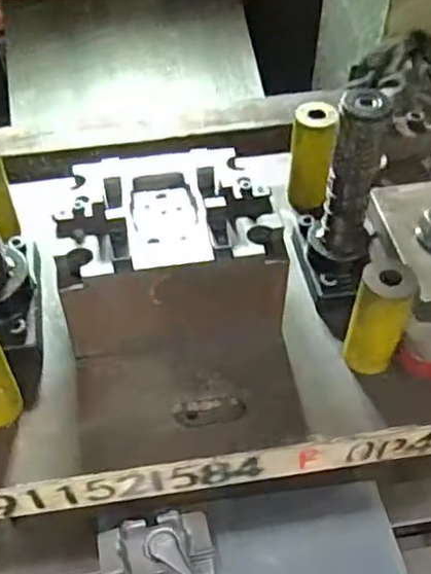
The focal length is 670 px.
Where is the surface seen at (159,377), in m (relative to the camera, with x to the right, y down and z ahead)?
(-0.047, 0.076, 0.551)

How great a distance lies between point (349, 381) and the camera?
54.8 centimetres

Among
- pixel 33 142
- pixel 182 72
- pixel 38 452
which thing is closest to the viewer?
pixel 38 452

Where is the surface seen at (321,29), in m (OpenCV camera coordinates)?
(0.179, -0.432, 1.203)

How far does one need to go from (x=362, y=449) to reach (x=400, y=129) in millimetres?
367

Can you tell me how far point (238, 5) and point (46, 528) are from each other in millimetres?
1123

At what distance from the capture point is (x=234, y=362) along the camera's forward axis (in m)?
0.54

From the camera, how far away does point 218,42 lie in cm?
132.8

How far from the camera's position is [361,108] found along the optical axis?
0.51 meters

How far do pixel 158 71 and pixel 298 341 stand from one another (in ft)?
2.68

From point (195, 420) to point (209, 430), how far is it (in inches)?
0.55

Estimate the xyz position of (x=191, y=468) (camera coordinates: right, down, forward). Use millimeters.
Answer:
(-18, 141, 504)

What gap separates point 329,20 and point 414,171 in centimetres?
51.4

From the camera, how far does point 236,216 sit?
1.763 ft

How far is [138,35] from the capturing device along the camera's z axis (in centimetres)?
133.3

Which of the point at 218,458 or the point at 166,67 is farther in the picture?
the point at 166,67

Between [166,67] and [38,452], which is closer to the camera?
[38,452]

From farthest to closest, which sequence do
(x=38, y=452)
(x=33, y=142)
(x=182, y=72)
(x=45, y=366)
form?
1. (x=182, y=72)
2. (x=33, y=142)
3. (x=45, y=366)
4. (x=38, y=452)

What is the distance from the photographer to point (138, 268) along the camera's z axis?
0.51 meters

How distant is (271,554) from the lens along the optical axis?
57.5 cm

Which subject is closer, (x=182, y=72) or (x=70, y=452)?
(x=70, y=452)

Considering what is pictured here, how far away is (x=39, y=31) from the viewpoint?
1.30m

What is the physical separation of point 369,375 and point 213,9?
3.400ft
